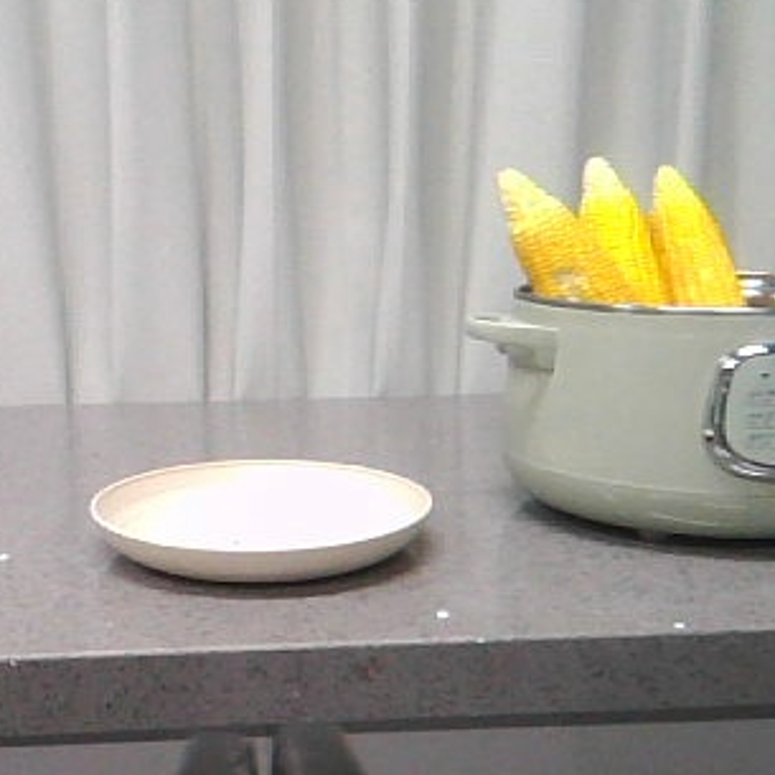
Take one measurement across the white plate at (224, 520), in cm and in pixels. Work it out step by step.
True size ~ 18.6 cm
Edges: (97, 520), (420, 520)
Size in pixels = 420 - 97 = 323 px
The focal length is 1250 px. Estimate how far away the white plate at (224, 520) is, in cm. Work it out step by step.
Depth = focal length * true size / size in pixels = 1250 * 18.6 / 323 = 72.0 cm
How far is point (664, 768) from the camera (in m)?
0.619
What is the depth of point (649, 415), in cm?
68.6
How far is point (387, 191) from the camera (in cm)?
114.7
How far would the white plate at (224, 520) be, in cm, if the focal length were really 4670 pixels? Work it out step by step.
Depth = focal length * true size / size in pixels = 4670 * 18.6 / 323 = 268.9 cm
